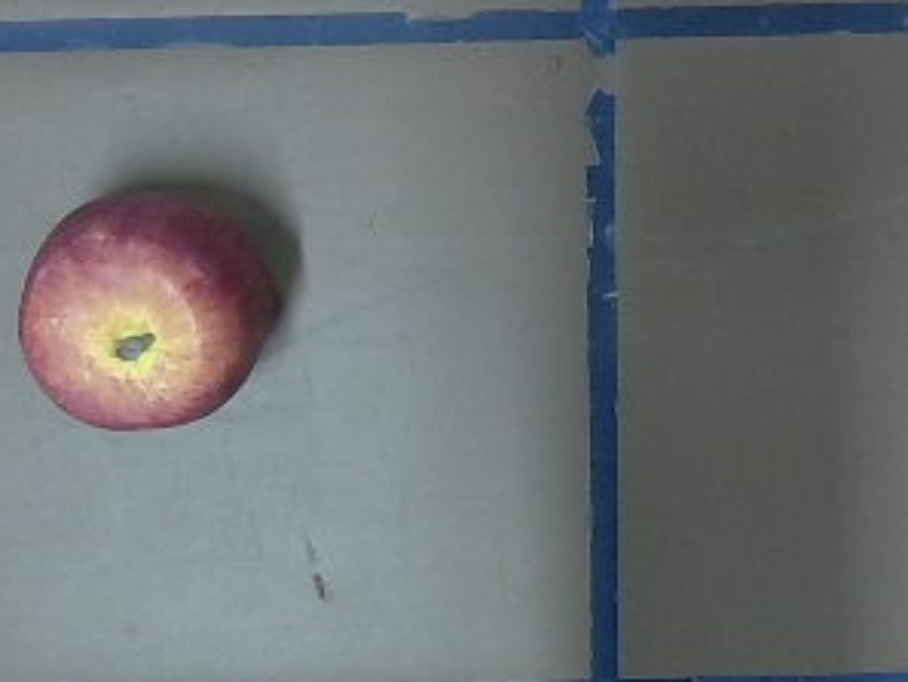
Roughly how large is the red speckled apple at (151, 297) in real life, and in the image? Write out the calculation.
Real size ≈ 7.5 cm
Endpoints: (89, 421), (199, 202)
Size in the image = √((199 − 89)² + (421 − 202)²) = 245 px
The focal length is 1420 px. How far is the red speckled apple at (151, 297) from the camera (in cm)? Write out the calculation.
Depth = focal length × real size ÷ size in the image = 1420 × 7.5 ÷ 245 = 43.5 cm
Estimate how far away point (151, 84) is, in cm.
46.8
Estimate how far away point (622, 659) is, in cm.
51.6
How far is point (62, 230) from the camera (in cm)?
42.7
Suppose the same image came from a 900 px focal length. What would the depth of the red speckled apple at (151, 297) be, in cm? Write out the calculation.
Depth = focal length × real size ÷ size in the image = 900 × 7.5 ÷ 245 = 27.6 cm
